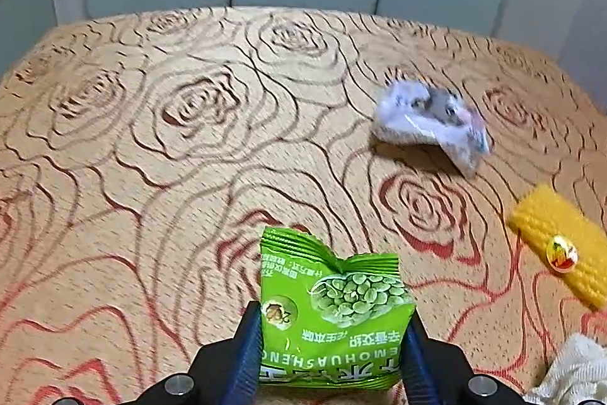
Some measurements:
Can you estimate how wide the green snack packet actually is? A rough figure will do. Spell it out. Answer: forty-four millimetres
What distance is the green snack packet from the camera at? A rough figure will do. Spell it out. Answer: one hundred ten millimetres
